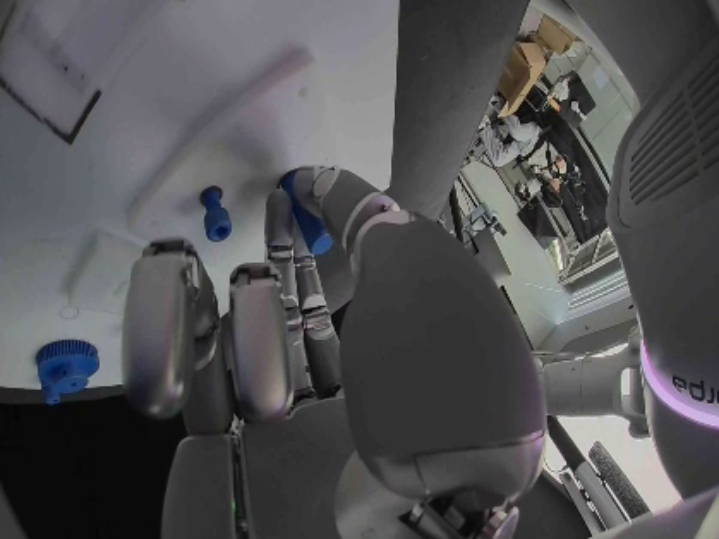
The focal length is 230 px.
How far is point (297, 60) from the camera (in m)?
0.084
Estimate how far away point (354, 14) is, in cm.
8.1
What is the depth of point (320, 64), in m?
0.091
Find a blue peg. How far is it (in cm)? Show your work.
Location: (213, 211)
Opposite edges: (211, 186), (220, 241)
Apparent size = sqrt((220 - 211)^2 + (241 - 186)^2) = 56 px
Real size ≈ 2.4 cm
Depth = focal length * real size / apparent size = 230 * 2.4 / 56 = 9.9 cm
